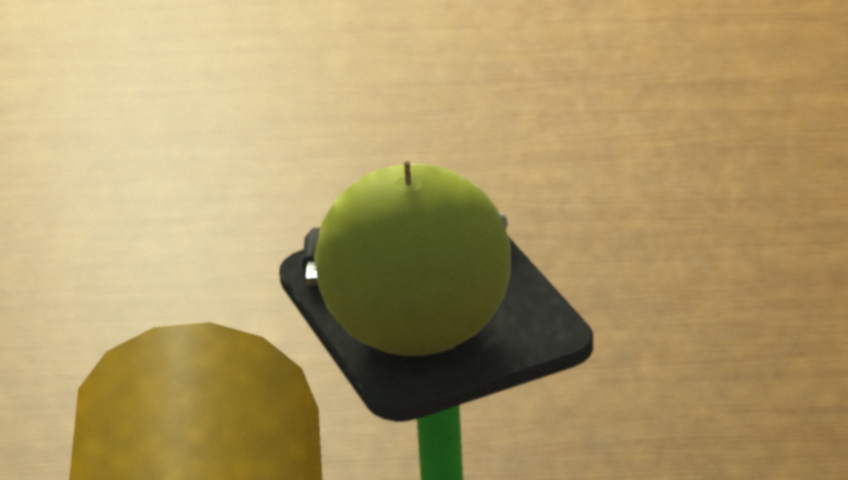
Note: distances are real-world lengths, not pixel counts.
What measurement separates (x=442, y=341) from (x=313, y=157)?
21.76 inches

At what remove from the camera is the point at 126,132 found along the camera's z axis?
1421 millimetres

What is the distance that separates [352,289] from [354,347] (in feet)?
0.169

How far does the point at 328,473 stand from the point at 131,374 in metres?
0.553

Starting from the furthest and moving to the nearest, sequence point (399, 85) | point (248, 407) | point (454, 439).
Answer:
point (399, 85) → point (454, 439) → point (248, 407)

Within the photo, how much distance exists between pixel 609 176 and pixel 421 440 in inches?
17.36

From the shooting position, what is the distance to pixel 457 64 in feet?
4.845

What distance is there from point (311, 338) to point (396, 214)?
39.7 cm

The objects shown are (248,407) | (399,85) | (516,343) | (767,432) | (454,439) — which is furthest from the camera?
(399,85)

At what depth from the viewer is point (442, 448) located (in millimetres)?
942

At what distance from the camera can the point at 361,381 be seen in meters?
0.861

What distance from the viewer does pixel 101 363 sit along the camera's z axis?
58.9cm

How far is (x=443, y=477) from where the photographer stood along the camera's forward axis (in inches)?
37.46

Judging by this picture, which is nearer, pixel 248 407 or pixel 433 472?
pixel 248 407

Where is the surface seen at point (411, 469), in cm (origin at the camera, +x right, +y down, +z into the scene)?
(-0.7, 12.4, 111.8)

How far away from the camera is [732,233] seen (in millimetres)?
1287

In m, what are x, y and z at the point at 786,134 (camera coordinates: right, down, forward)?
(0.241, -0.070, 1.379)

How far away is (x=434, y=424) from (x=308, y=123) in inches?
20.44

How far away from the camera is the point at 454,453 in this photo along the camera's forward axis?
0.946 m

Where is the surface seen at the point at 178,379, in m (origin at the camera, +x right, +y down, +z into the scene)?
(-0.067, 0.038, 0.566)

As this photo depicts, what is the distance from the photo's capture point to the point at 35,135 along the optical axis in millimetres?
1424

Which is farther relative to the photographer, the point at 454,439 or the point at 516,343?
the point at 454,439

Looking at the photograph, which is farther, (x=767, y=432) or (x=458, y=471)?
(x=767, y=432)
